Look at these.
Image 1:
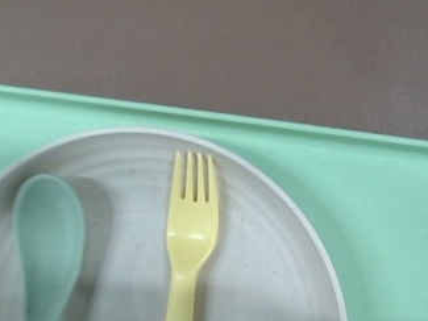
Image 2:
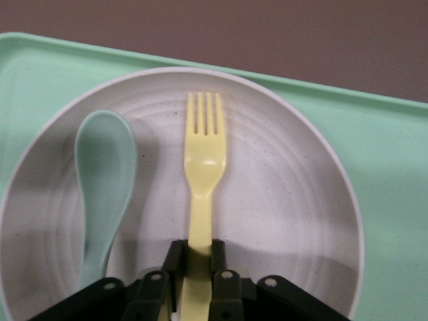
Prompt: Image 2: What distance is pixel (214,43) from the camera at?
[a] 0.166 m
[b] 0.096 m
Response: a

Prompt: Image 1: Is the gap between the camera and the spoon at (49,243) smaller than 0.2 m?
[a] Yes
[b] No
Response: b

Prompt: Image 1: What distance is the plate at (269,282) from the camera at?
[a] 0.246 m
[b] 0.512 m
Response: a

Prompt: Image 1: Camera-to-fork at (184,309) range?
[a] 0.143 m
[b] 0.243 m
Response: b

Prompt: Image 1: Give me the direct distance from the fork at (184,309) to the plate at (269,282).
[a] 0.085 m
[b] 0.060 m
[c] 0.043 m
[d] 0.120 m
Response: c

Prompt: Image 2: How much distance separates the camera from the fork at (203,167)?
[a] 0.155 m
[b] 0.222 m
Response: a

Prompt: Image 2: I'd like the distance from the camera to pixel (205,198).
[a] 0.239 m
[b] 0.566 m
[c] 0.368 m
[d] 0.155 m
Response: d

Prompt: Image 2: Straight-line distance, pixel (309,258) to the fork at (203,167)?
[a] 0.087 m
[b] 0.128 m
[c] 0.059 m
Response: a

